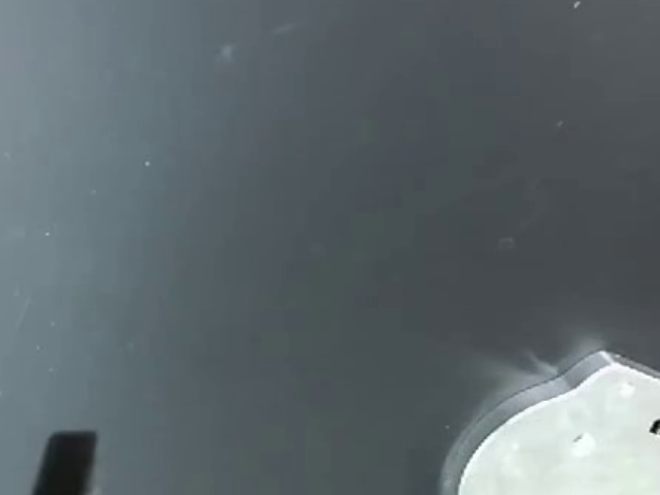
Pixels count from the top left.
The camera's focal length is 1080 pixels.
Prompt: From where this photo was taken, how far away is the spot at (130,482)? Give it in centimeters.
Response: 68.5

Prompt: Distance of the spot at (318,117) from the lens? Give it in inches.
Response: 24.3

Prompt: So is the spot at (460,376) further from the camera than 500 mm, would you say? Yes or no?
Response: yes

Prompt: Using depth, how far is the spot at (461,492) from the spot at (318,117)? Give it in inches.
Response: 11.3

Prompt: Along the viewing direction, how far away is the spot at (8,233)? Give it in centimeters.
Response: 59.7

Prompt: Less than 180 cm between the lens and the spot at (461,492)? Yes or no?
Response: yes

